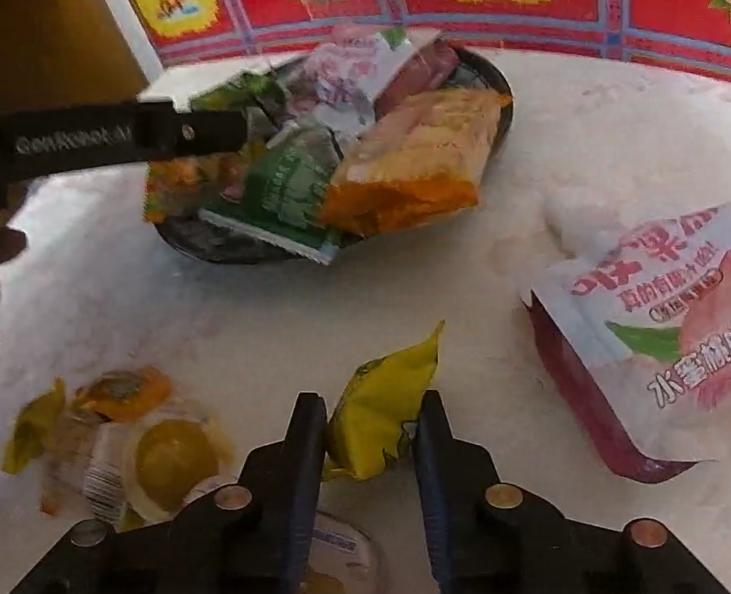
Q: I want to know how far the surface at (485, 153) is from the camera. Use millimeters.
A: 143 millimeters
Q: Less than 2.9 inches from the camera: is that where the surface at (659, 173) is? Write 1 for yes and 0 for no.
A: 0
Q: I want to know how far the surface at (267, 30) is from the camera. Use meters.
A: 0.346 meters
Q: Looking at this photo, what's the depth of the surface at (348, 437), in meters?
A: 0.108 meters
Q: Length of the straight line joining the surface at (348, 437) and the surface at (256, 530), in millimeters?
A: 38 millimeters
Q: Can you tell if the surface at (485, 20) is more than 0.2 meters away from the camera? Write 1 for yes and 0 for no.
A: 1
